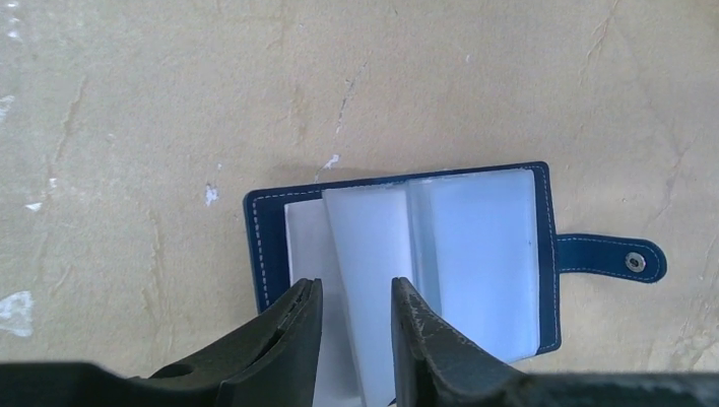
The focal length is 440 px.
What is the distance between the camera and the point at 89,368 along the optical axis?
3.5 centimetres

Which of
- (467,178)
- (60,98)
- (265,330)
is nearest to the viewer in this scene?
(265,330)

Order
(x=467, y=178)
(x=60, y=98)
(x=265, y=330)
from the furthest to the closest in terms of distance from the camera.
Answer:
1. (x=467, y=178)
2. (x=60, y=98)
3. (x=265, y=330)

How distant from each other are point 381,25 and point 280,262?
0.118 meters

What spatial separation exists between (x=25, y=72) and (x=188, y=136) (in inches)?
2.39

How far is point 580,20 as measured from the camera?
234 mm

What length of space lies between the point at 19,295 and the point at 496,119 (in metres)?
0.221

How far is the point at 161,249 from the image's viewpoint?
0.182 meters

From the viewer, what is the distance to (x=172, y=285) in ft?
0.603

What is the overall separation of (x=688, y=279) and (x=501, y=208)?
15.1 centimetres

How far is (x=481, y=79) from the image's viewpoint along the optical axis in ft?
0.718

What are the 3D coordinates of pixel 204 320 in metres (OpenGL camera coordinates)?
(-0.066, -0.050, -0.187)

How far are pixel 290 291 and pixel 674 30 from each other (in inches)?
10.81

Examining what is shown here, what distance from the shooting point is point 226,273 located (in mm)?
189

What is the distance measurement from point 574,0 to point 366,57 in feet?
0.408

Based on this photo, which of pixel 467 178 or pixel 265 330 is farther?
pixel 467 178

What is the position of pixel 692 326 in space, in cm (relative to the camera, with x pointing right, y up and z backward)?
(20.9, -7.7, -26.1)

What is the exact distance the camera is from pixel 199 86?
0.185 m

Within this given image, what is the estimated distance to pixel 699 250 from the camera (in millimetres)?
260

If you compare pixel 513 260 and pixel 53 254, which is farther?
pixel 513 260

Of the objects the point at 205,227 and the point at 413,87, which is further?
the point at 413,87

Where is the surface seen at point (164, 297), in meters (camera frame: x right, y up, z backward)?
(-0.081, -0.039, -0.183)

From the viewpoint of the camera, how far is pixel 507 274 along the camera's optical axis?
0.211 m
